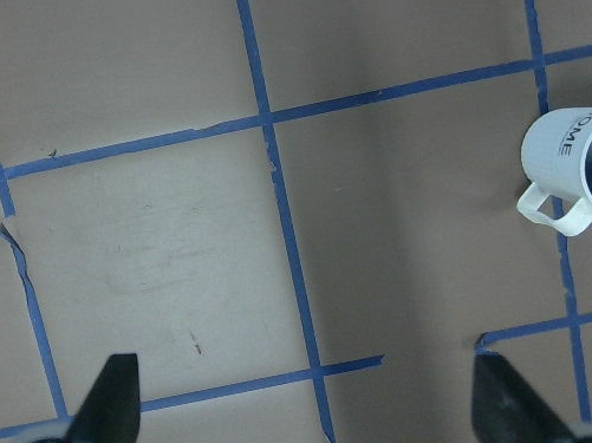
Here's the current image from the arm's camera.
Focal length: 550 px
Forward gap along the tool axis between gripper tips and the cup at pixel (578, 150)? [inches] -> 9.5 in.
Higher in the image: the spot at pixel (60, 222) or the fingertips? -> The spot at pixel (60, 222).
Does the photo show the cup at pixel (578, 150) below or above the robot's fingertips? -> Above.
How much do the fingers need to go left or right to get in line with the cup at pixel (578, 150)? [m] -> Right: 0.214 m.
